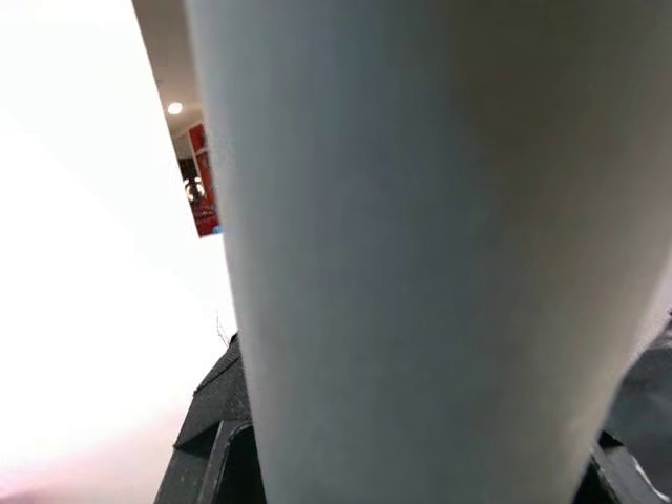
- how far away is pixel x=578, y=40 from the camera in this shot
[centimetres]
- Approximately 4.2 centimetres.
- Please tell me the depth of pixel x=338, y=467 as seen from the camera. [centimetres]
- Roughly 6.0 centimetres.
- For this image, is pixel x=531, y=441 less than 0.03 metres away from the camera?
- No.
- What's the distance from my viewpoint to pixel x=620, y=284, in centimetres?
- Close to 4.9 centimetres.
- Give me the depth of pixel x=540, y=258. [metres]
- Around 0.046 metres.
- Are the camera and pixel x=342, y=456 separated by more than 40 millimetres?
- Yes.
